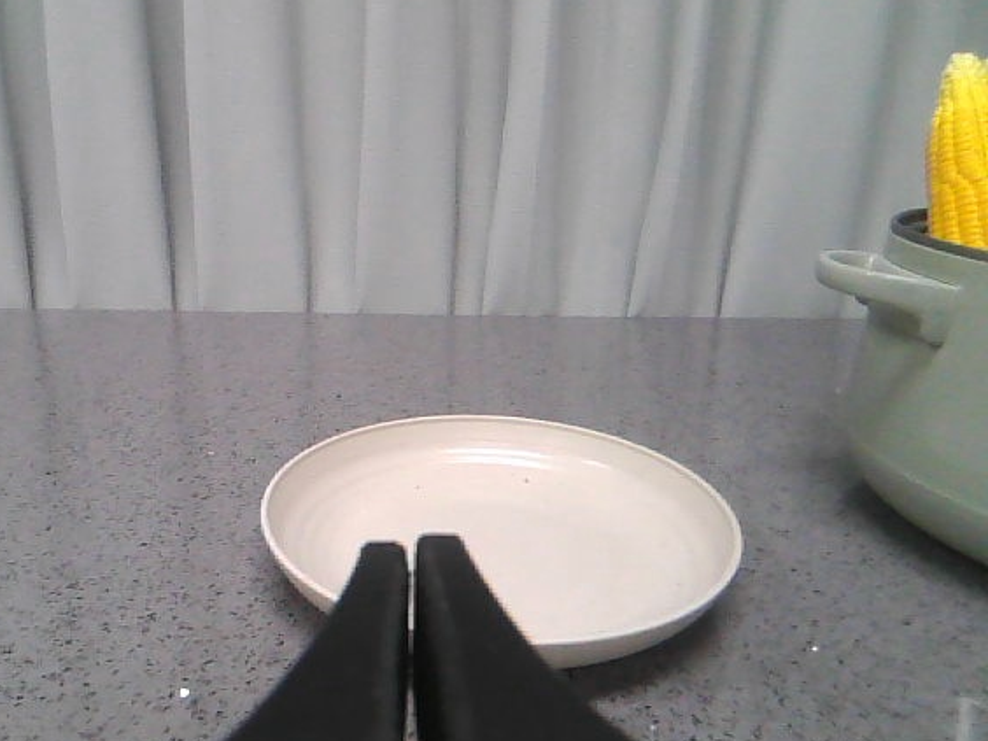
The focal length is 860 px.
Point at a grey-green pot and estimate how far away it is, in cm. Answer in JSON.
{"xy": [915, 398], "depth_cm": 36.7}
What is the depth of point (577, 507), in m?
0.407
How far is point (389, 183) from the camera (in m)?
0.736
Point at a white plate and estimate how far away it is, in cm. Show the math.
Pixel: (599, 542)
Edges: (276, 475), (726, 586)
Size in the image = sqrt((726 - 276)**2 + (586 - 475)**2) = 463 px
Actual size ~ 19.3 cm
Distance from the camera = focal length * actual size / size in the image = 860 * 19.3 / 463 = 35.8 cm
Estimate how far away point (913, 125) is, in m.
0.746
